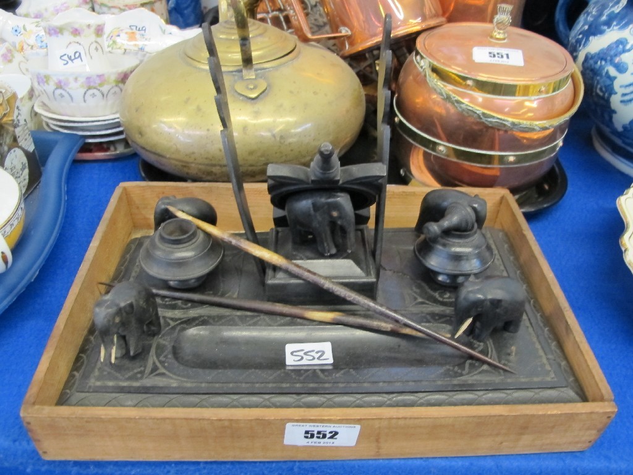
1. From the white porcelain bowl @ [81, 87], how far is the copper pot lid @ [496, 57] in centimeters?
around 41.2cm
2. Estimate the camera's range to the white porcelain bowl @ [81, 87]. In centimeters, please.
around 71.1cm
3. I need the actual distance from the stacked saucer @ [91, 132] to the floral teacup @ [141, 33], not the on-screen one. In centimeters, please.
around 13.2cm
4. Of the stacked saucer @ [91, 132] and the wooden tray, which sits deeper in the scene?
the stacked saucer
